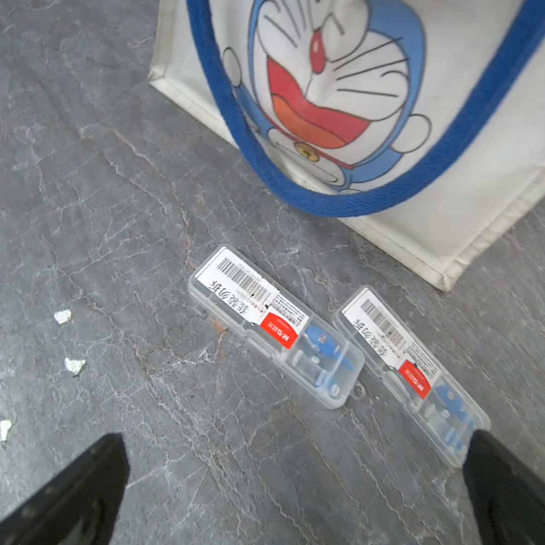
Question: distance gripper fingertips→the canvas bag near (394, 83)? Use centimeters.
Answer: 15.4 centimeters

